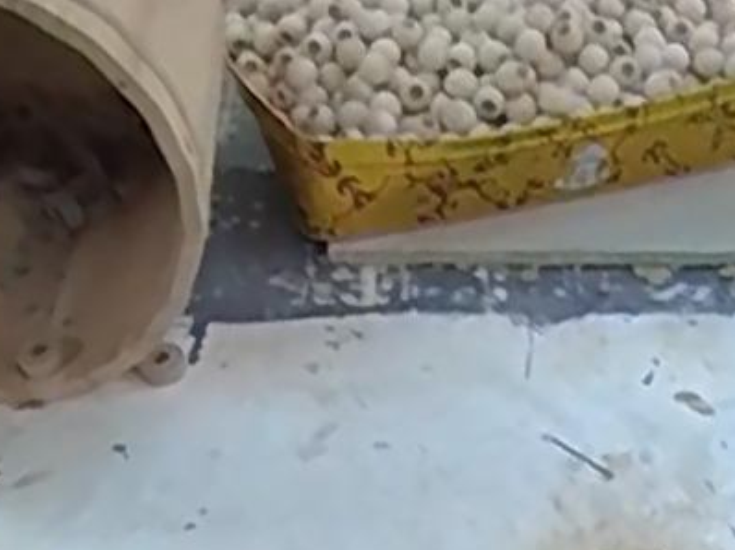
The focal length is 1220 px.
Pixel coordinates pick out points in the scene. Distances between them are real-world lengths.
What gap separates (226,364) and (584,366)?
7.54 inches

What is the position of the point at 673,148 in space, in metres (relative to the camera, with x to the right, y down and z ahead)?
(0.181, -0.074, 0.725)

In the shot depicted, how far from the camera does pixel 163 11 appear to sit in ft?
1.93

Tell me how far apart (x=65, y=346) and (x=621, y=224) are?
325mm

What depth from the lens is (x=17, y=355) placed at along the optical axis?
0.64 meters

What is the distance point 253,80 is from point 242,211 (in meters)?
0.08

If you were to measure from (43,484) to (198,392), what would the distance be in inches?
3.68

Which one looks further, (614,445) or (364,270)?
(364,270)

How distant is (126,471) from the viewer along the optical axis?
595 millimetres

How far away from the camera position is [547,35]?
73.0 centimetres

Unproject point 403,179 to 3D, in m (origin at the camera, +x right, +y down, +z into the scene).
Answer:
(0.020, -0.053, 0.692)

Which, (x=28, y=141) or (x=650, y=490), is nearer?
(x=650, y=490)

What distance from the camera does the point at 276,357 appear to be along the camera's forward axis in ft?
2.15

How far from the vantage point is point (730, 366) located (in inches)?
25.11

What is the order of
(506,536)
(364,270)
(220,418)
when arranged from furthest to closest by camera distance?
(364,270)
(220,418)
(506,536)

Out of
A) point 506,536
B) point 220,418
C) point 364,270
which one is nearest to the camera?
point 506,536

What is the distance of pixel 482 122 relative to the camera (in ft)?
2.28

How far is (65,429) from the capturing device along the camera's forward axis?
619mm

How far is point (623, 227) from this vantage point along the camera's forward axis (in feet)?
2.36

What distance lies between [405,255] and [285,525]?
20.1cm

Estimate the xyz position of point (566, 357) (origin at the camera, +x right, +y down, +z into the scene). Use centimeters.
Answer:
(10.6, 4.4, 64.9)

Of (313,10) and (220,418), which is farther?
(313,10)

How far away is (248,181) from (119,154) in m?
0.08
